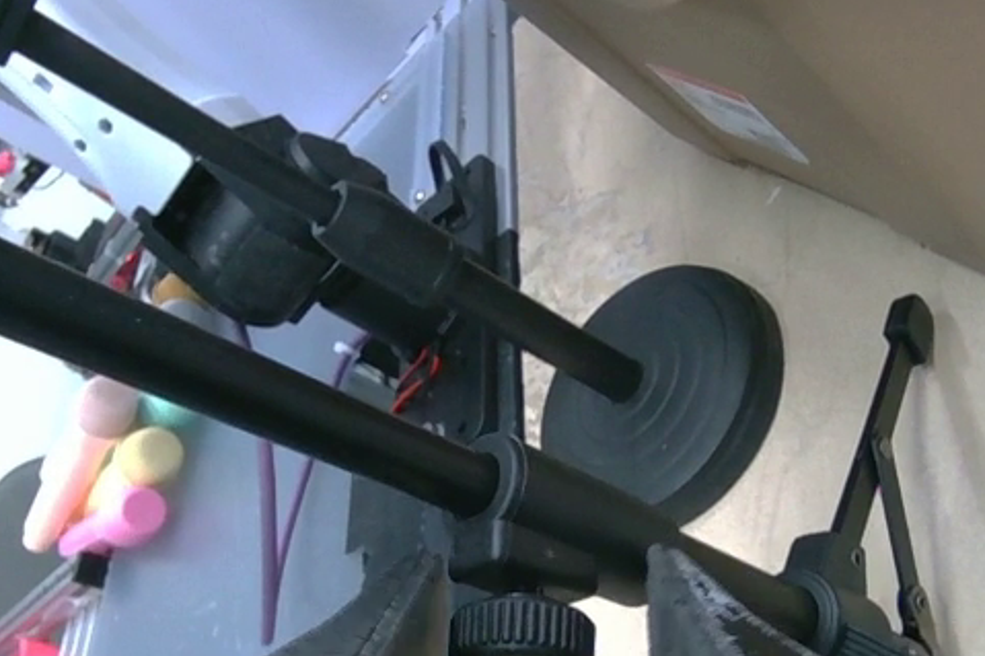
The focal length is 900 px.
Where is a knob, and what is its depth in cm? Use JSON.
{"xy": [521, 638], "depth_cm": 12.7}
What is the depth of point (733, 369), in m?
0.311
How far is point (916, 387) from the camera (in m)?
0.269
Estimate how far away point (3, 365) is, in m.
2.080
